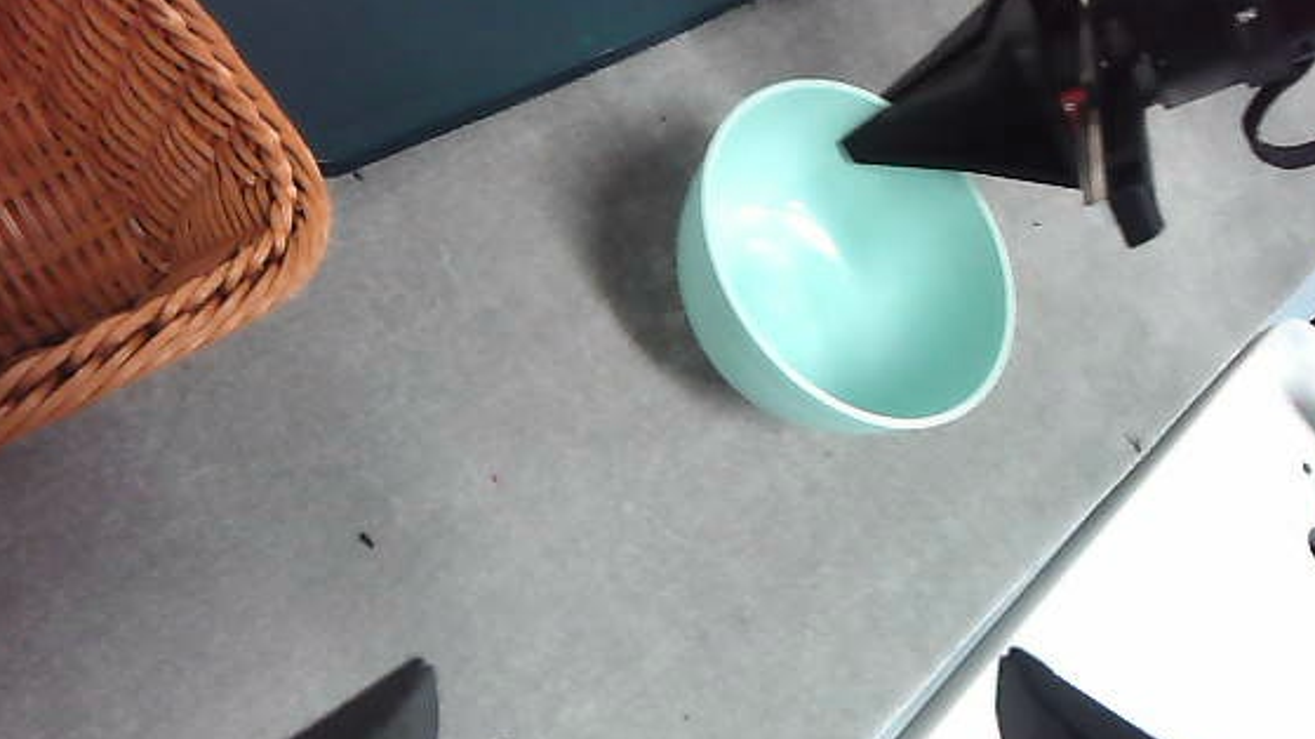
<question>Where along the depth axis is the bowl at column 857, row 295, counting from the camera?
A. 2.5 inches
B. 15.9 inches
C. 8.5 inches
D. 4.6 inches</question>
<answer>B.</answer>
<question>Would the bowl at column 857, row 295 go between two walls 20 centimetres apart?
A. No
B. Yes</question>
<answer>B.</answer>
